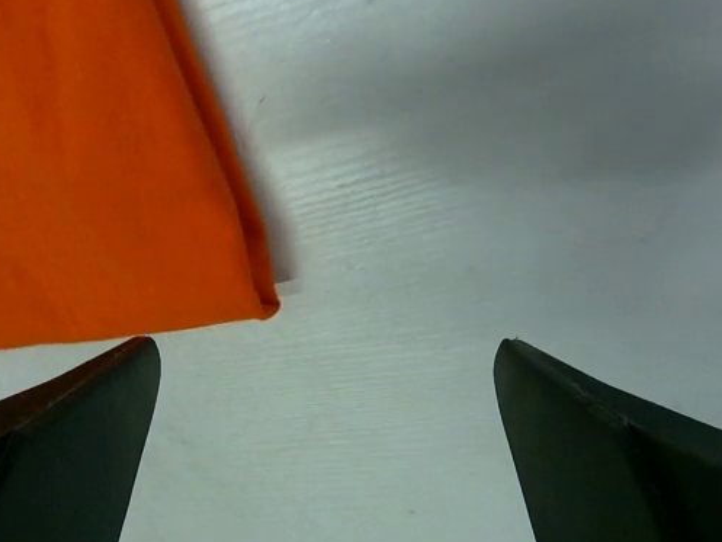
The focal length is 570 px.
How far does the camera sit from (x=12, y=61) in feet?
0.599

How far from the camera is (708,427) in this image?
86 mm

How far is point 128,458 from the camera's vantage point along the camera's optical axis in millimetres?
125

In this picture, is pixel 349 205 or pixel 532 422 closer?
pixel 532 422

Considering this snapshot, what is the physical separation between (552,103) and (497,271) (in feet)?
0.201

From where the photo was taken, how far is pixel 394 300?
0.733ft

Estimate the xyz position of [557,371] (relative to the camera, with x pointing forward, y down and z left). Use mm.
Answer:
(115, 20, -38)

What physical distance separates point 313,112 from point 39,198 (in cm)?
10.9

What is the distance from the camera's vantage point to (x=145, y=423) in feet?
0.448

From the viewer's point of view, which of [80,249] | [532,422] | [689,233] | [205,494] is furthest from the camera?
[205,494]

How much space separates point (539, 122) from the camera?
183 millimetres

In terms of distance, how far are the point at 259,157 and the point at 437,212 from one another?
0.216 ft

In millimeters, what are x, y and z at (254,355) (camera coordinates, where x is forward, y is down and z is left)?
(247, 37, 46)

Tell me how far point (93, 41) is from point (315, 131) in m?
0.076

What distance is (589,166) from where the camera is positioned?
0.188 meters

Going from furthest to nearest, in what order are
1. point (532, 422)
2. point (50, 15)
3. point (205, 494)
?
point (205, 494), point (50, 15), point (532, 422)

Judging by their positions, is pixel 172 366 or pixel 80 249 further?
pixel 172 366

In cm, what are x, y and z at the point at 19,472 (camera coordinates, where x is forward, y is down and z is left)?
(8.1, 3.0, 5.0)

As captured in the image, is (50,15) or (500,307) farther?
(500,307)

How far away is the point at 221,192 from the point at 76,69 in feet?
0.202

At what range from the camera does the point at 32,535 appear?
0.084 m

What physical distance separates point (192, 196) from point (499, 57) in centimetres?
11.0

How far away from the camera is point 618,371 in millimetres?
227
